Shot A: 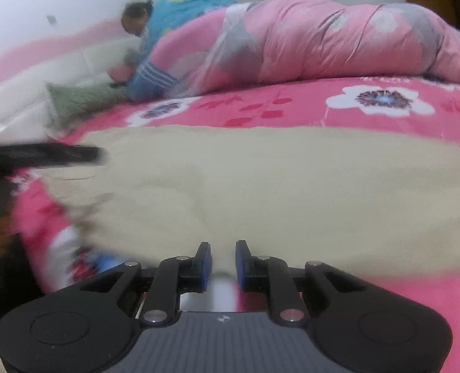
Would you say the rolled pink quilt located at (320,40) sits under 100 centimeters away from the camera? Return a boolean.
true
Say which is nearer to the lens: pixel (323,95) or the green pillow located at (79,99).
pixel (323,95)
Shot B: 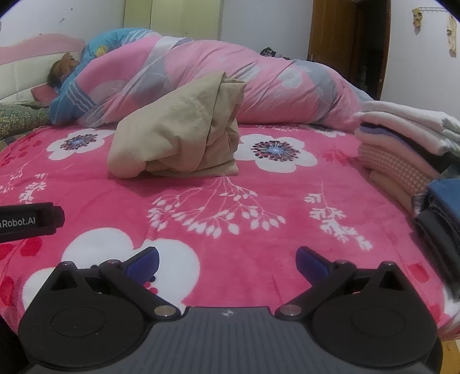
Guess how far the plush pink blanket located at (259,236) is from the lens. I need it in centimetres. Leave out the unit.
28.7
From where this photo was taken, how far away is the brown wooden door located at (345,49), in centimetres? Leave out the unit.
171.8
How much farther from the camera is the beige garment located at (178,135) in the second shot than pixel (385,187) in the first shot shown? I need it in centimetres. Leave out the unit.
15.5
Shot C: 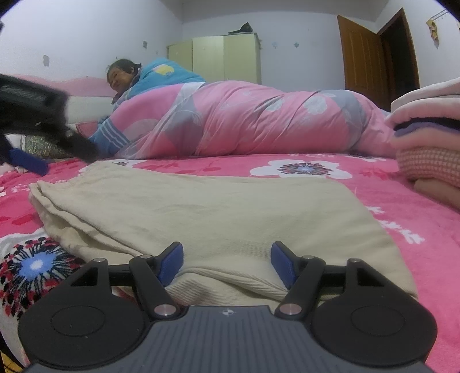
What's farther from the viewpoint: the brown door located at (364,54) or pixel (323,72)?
pixel (323,72)
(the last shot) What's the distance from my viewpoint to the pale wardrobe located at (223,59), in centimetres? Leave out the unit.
193.2
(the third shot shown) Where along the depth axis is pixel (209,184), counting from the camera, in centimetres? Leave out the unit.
26.2
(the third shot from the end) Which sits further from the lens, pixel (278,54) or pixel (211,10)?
pixel (211,10)
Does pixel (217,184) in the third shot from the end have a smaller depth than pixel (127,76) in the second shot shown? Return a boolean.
true
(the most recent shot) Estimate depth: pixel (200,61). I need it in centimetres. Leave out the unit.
194.1
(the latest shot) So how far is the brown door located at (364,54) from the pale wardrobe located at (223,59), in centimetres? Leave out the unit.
158.4
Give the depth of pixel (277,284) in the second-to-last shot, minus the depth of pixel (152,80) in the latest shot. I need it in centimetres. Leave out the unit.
-65.1
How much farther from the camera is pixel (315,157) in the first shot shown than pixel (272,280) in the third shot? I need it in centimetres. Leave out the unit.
9.3
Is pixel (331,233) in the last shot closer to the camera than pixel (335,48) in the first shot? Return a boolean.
true
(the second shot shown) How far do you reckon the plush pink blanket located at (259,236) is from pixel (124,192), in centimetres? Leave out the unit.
23.9
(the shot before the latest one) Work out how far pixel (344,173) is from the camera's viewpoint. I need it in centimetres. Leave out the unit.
50.0
